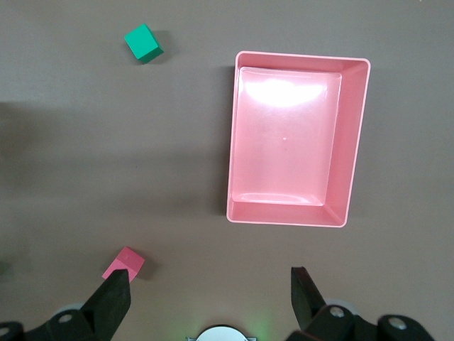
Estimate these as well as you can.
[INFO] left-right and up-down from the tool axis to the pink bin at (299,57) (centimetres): right by 13.8 and up by 22.3
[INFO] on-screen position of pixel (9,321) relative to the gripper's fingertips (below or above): below
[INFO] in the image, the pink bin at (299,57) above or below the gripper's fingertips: above
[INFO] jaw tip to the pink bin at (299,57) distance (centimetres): 43.2
